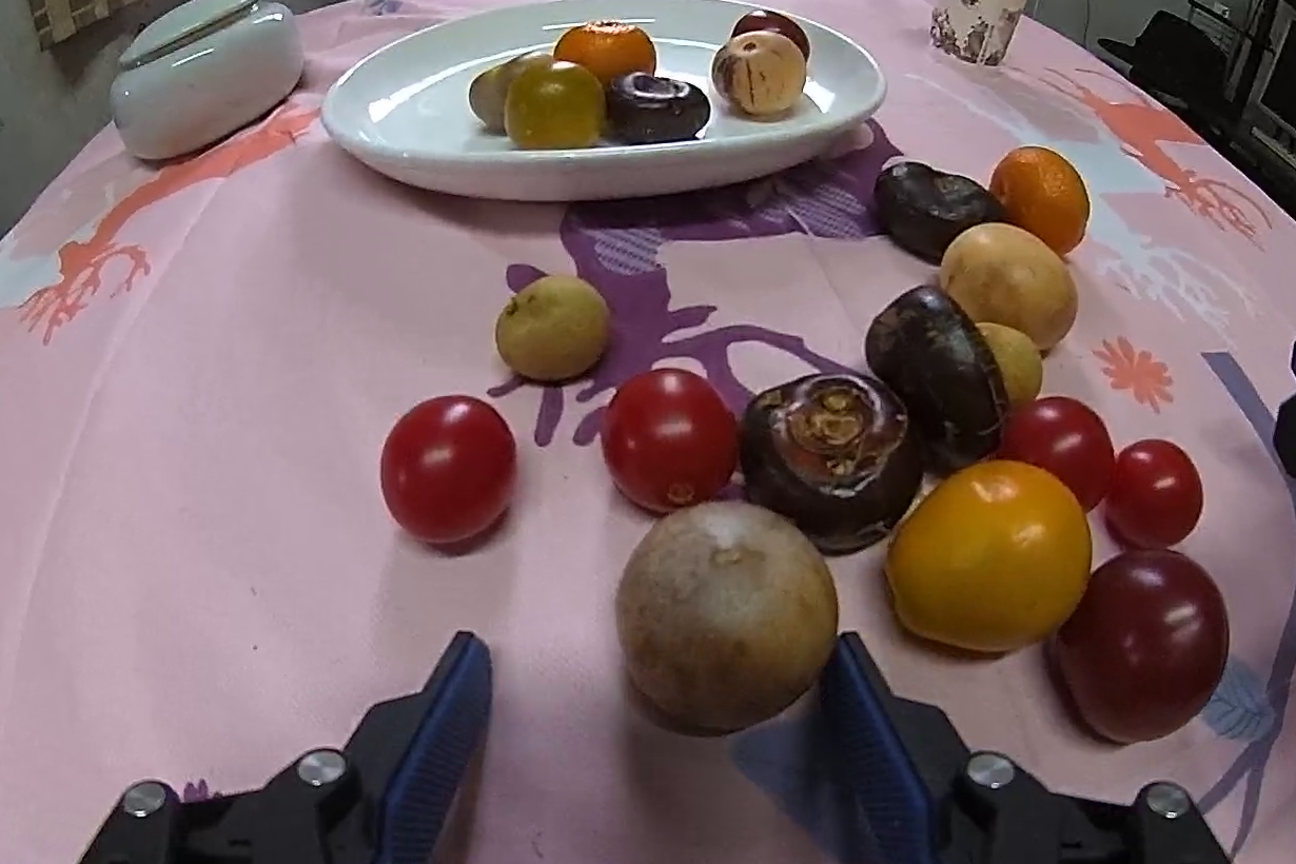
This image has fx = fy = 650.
To grasp the round brown fruit located at (x=727, y=603), the gripper must open about 4 centimetres.
The pink cloth located at (x=118, y=554) is at a depth of 13 centimetres.
In camera coordinates, the white plate located at (x=399, y=113) has a depth of 26 centimetres.
In this image, the depth of the round brown fruit located at (x=727, y=603) is roughly 10 centimetres.
